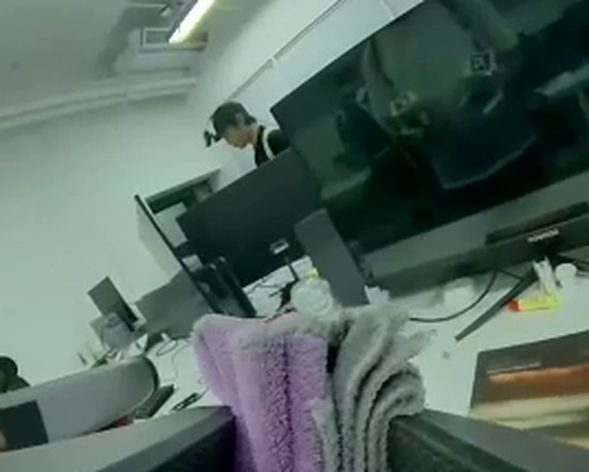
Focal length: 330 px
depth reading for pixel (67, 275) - 2.6 m
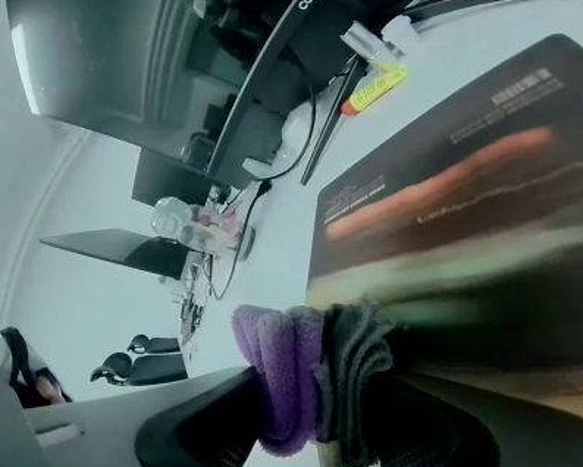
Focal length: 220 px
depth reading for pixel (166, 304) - 2.6 m
